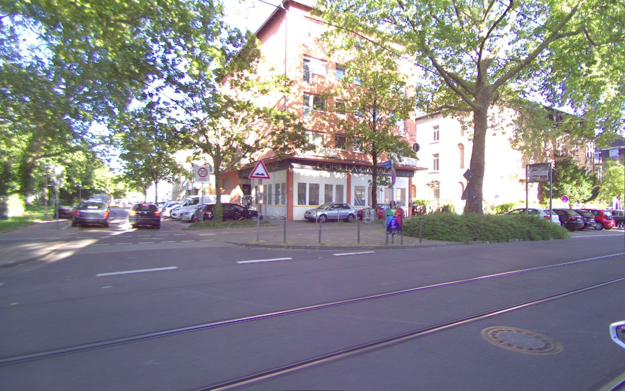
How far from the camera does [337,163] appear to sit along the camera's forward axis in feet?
86.0

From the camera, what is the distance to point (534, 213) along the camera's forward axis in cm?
1626

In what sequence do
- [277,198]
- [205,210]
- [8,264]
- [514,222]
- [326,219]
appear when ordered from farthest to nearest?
1. [277,198]
2. [326,219]
3. [205,210]
4. [514,222]
5. [8,264]

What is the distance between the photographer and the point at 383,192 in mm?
29328

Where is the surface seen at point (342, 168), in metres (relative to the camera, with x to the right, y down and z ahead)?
(2.35, -2.37, 26.80)

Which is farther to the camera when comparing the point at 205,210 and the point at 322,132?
the point at 322,132

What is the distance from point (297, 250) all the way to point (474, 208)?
1077cm

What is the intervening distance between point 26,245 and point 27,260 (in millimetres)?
2078

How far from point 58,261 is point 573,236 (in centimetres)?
2085

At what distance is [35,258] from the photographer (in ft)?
27.7

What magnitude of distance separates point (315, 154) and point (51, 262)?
18.1m

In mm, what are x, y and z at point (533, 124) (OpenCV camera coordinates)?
(14114, -4525, 20698)

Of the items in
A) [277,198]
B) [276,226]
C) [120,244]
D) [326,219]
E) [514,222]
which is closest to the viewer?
[120,244]

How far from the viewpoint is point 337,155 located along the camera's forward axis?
2645cm

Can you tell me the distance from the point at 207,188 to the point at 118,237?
111ft

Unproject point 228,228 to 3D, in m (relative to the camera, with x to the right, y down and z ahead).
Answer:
(-4.50, 1.52, 16.63)

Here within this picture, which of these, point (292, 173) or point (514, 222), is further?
point (292, 173)

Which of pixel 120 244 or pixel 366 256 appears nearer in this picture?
pixel 366 256

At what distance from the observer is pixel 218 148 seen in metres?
19.4

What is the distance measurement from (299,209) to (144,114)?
39.8 ft

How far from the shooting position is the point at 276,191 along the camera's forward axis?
84.8ft

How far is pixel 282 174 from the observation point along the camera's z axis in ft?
82.9

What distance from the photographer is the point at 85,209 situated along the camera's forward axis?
57.0 ft
